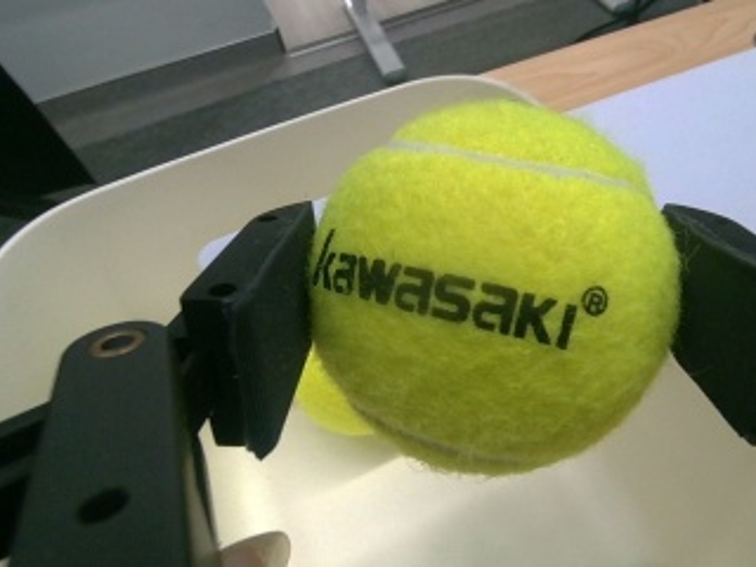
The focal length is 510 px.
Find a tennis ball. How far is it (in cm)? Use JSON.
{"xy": [492, 268], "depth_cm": 8.4}
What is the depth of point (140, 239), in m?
0.18
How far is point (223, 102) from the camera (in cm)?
151.6
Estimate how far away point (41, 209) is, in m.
1.15
